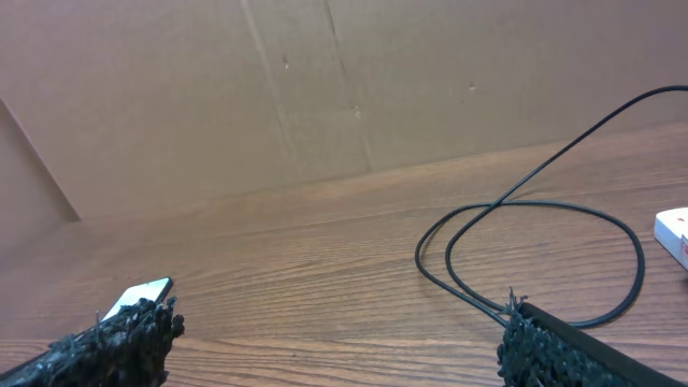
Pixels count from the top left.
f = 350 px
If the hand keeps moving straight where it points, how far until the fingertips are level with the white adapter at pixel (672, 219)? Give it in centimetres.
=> 19.1
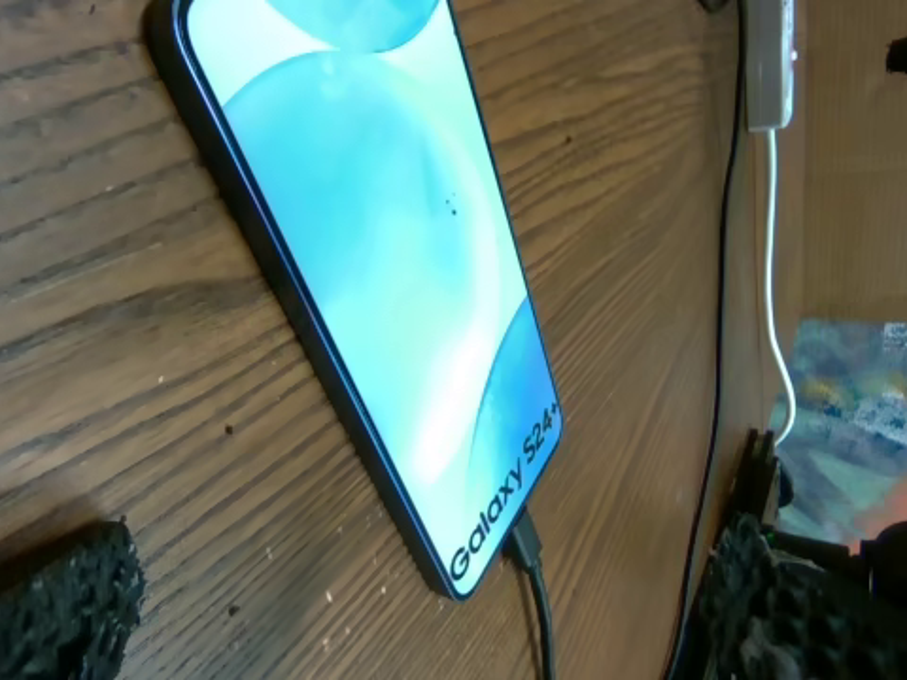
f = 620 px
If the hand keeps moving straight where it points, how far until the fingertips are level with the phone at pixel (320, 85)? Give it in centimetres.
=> 5.1
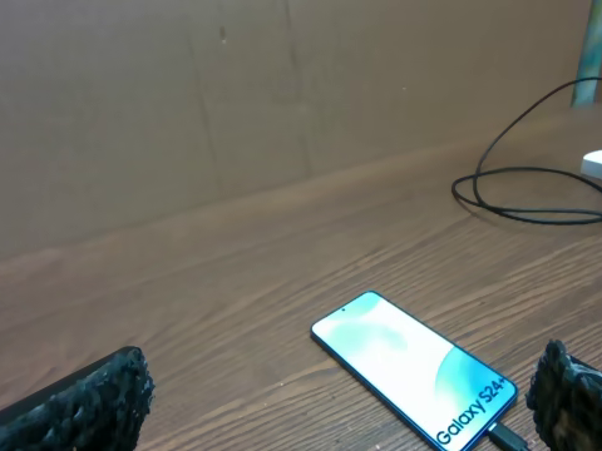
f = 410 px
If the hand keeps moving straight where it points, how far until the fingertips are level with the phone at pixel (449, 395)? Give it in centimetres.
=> 12.9
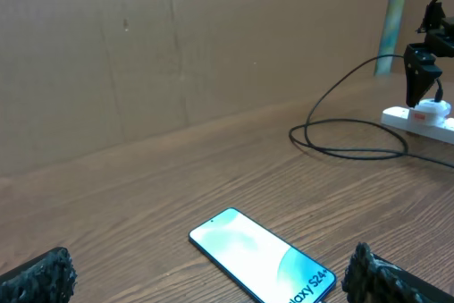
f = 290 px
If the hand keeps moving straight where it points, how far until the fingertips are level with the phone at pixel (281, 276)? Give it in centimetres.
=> 13.6
